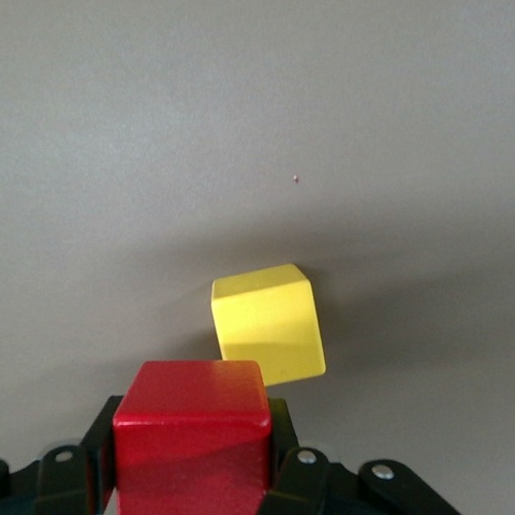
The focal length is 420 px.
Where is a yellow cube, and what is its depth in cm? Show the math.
Location: (267, 325)
Endpoints: (217, 337), (316, 317)
Span in pixels = √((316 - 217)² + (337 - 317)²) = 101 px
Real span ≈ 4.9 cm
Depth = focal length · real span / span in pixels = 420 · 4.9 / 101 = 20.4 cm
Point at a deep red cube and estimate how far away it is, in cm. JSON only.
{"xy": [192, 436], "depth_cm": 13.1}
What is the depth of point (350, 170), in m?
0.24
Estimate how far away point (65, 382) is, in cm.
25.7
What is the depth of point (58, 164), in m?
0.23
